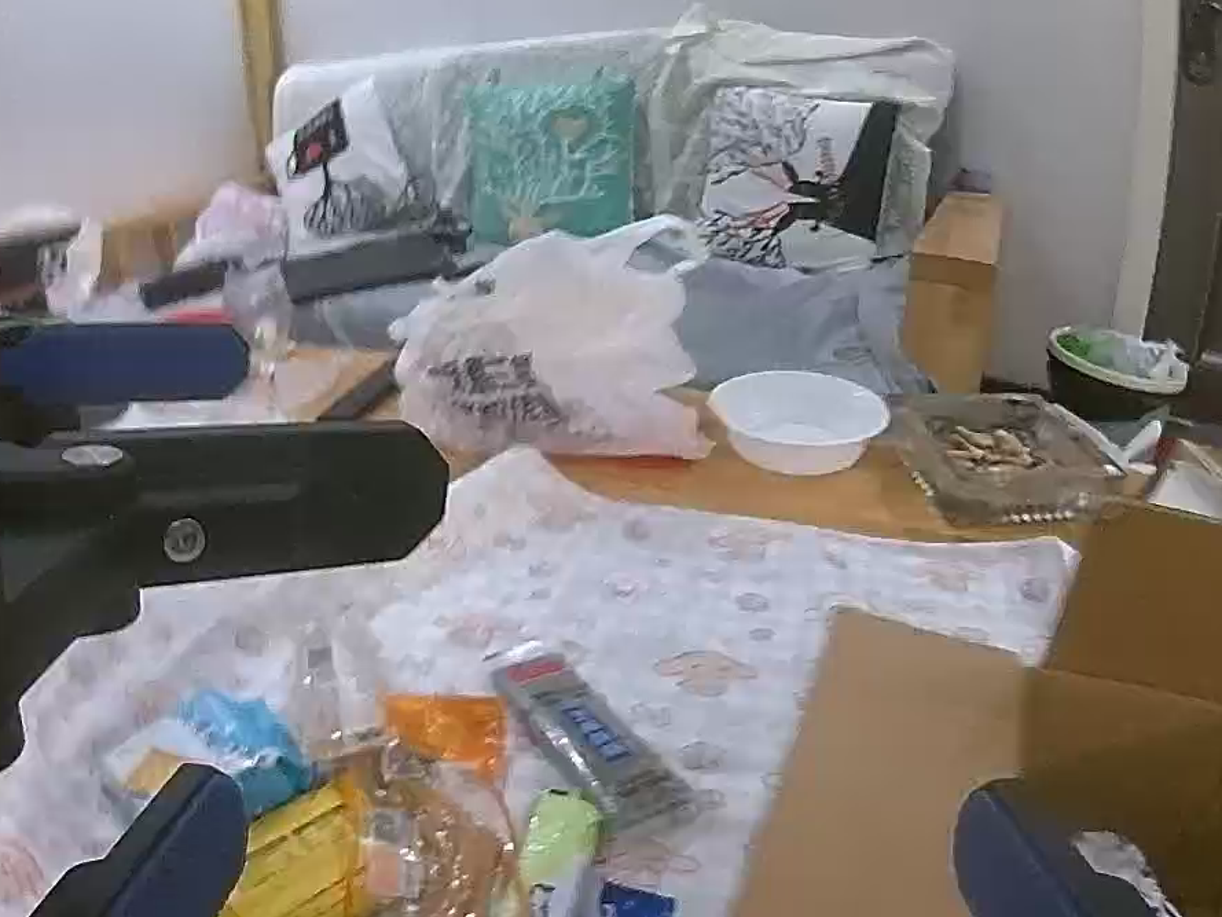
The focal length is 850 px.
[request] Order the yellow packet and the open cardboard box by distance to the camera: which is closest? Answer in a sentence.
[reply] Of the yellow packet and the open cardboard box, the shallower in depth is the open cardboard box.
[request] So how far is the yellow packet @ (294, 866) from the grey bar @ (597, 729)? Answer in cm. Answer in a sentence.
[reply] The straight-line distance between the yellow packet and the grey bar is 15.6 cm.
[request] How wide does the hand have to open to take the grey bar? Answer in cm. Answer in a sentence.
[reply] Side to side, the width of the grey bar is about 4.3 cm.
